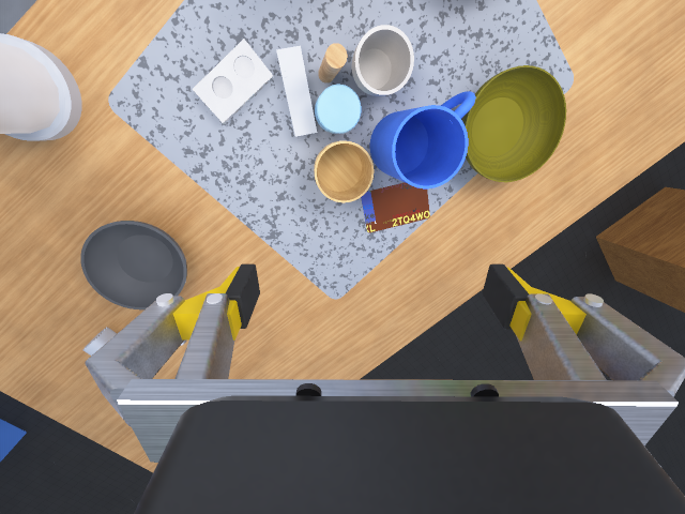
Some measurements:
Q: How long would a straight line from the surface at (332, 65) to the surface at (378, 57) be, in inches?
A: 4.1
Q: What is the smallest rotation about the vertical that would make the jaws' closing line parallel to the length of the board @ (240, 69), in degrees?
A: 39
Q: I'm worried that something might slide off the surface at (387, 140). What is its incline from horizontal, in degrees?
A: 90
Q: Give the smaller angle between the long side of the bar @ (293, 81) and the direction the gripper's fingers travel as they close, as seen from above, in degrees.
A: 80
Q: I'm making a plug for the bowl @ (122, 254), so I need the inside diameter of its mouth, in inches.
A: 4.1
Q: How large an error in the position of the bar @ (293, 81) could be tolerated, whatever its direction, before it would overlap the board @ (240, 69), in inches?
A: 0.3
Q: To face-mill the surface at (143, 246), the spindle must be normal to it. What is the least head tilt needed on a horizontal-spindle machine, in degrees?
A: 90
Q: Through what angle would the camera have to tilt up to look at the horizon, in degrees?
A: 67
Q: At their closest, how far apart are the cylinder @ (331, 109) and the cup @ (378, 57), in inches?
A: 0.3
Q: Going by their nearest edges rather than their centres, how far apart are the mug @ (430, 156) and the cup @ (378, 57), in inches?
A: 0.8
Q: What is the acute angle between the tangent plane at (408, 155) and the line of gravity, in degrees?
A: 90
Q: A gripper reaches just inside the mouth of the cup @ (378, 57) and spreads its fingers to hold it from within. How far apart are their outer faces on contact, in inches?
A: 2.0
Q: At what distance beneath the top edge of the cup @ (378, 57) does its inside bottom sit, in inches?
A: 1.8
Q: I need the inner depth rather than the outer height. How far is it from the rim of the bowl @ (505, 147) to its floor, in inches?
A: 1.4
